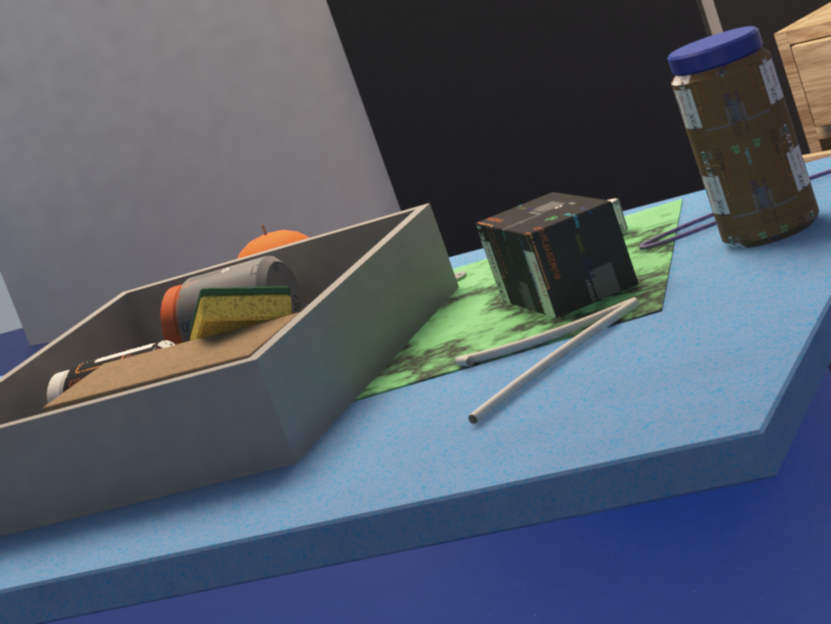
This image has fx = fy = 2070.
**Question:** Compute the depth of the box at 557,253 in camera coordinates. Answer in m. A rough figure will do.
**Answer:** 1.5 metres.

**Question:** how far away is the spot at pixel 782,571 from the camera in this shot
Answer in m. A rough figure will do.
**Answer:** 2.8 metres.

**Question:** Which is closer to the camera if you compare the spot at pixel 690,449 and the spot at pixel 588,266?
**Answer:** The spot at pixel 690,449.

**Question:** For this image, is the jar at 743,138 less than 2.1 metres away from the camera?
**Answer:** Yes.

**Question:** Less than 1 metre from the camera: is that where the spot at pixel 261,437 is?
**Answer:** No.

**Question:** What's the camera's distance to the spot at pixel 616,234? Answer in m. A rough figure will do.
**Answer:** 1.5 metres.

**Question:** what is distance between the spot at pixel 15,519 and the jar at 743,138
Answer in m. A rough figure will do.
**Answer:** 0.6 metres.

